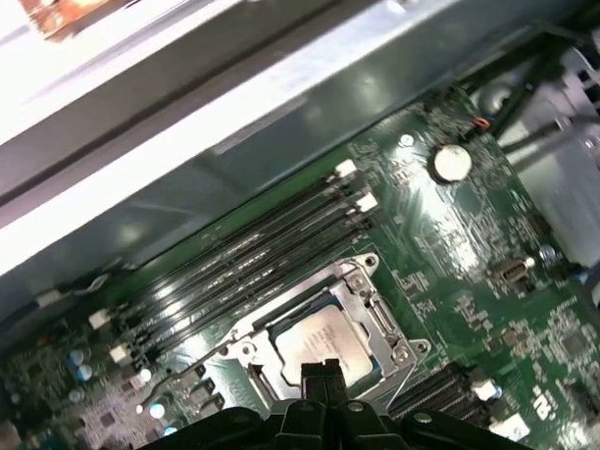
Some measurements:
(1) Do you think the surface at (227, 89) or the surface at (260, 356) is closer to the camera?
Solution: surface at (227, 89)
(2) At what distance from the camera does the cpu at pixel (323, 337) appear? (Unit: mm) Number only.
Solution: 205
